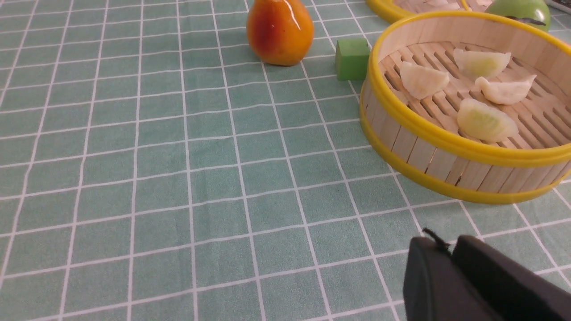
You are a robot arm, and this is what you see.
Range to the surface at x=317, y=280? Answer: 31.6 cm
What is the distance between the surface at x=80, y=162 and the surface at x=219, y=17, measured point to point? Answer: 28.9 cm
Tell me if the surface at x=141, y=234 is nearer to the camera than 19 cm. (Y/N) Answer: N
